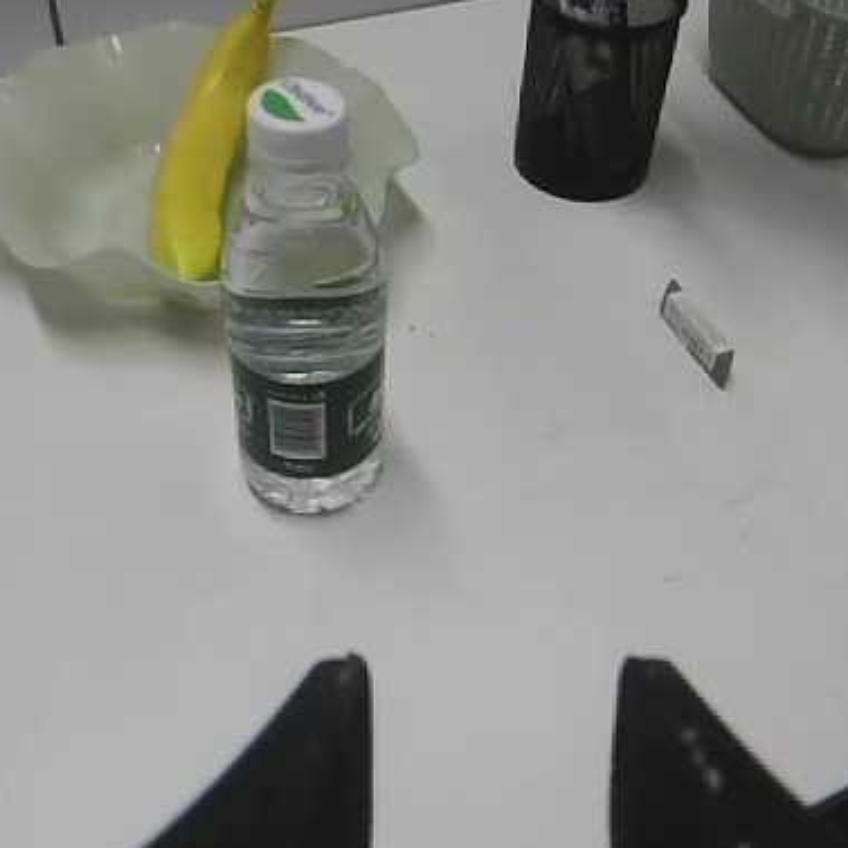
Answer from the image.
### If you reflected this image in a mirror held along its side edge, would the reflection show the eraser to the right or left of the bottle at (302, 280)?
left

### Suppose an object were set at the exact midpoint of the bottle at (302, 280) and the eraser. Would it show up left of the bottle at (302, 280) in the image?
no

